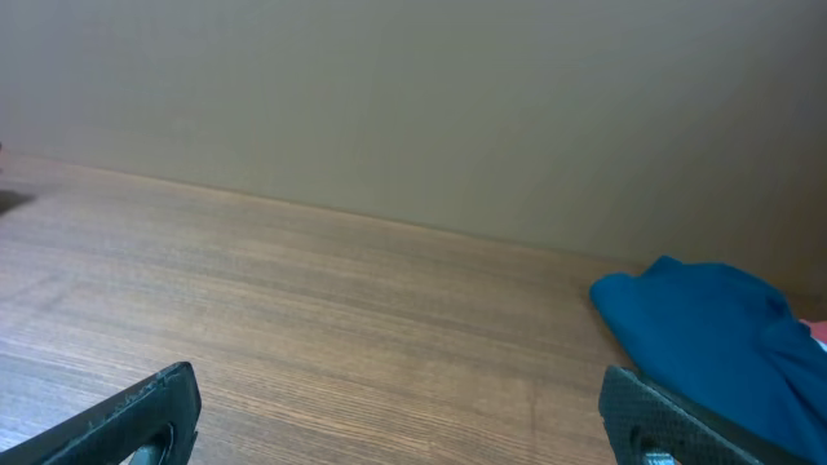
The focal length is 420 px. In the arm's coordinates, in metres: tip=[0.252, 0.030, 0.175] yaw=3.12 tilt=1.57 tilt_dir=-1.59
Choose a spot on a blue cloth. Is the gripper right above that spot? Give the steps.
Blue cloth: at (707, 330)
Where the gripper would land: below the image
Error right in the image ≈ 0.319 m
Error up in the image ≈ 0.268 m
Image right, in the arm's axes = (cos(yaw), sin(yaw)) = (cos(3.12), sin(3.12)) = (-1.000, 0.022)
Image up, in the arm's axes = (-sin(yaw), cos(yaw)) = (-0.022, -1.000)
Move = error right × image right + error up × image up = 0.319 × (-1.000, 0.022) + 0.268 × (-0.022, -1.000) = (-0.325, -0.261) m
Target = tip + move = (0.252, 0.030) + (-0.325, -0.261) = (-0.073, -0.231) m
Length of the move = √((-0.325)² + (-0.261)²) = 0.417 m
Lined up (within 0.02 m)? 0.417 ≥ 0.02, so no
